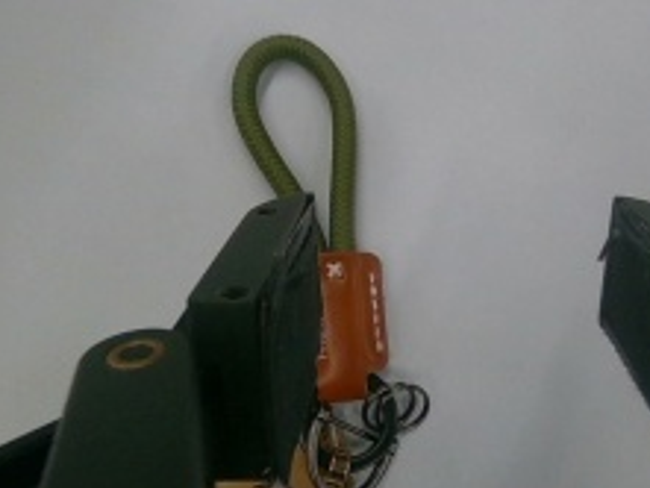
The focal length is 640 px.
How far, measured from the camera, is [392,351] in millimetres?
184

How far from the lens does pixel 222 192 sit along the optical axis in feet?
0.625

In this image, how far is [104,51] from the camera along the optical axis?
196 mm

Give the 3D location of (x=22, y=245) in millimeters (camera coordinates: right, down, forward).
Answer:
(-82, 1, 189)

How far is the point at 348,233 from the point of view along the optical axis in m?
0.184

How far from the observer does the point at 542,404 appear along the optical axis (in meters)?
0.181

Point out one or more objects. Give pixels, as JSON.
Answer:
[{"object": "olive cord keychain", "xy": [336, 268]}]

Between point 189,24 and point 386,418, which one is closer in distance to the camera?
point 386,418

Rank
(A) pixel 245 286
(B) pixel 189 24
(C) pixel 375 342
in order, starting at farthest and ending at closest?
(B) pixel 189 24
(C) pixel 375 342
(A) pixel 245 286

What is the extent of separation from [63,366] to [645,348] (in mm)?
152

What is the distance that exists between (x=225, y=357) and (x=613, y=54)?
171 millimetres

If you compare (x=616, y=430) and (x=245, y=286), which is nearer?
(x=245, y=286)

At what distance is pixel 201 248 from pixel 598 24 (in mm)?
141

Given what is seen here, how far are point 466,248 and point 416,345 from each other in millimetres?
32

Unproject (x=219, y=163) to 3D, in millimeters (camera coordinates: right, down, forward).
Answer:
(-29, -23, 191)

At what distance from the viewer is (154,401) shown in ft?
0.229

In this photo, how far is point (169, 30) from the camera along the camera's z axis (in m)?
0.196

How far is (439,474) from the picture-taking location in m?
0.180
